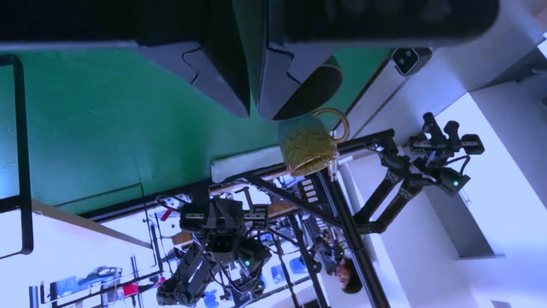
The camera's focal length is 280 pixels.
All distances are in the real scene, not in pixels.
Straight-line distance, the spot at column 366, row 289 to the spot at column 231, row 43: 0.756 m.
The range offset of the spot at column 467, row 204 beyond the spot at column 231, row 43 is 3.353 m.
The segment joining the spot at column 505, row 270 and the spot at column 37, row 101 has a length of 4.341 m.
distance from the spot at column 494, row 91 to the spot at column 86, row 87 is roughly 3.967 m
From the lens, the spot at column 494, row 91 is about 3.129 m away.
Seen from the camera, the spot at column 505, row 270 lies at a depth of 3.174 m.
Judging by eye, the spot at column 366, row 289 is 0.691 m from the camera.
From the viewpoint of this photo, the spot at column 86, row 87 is 0.318 m away.
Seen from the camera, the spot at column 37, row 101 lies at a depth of 0.313 m.
